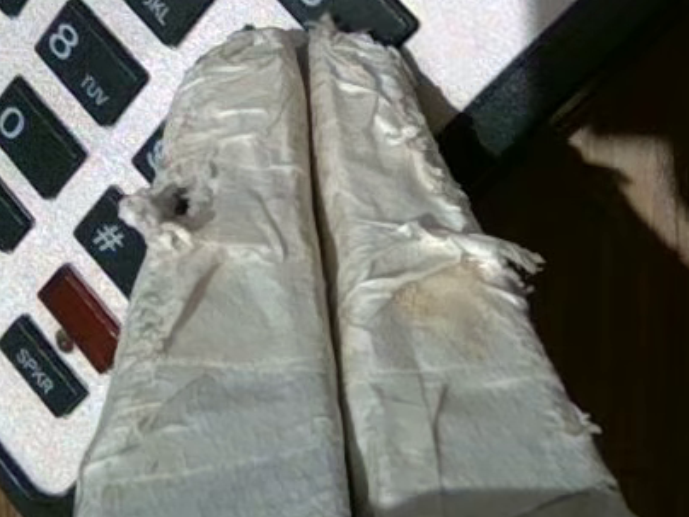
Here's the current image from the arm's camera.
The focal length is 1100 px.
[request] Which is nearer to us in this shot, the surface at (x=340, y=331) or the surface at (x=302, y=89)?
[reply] surface at (x=340, y=331)
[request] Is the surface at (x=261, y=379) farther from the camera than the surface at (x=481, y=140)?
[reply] No.
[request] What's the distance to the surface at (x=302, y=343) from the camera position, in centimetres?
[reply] 8.2
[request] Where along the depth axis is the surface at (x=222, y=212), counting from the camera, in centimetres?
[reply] 9.2
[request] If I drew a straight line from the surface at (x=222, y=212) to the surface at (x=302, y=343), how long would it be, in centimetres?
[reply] 1.6
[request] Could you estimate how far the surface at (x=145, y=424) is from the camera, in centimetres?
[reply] 7.5
